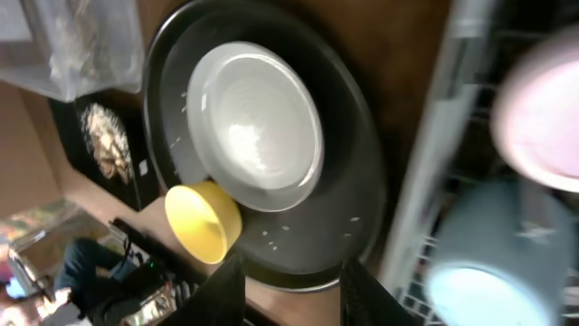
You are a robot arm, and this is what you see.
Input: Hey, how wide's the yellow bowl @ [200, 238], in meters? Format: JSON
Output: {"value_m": 0.113}
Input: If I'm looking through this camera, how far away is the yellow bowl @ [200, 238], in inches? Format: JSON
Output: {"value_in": 17.5}
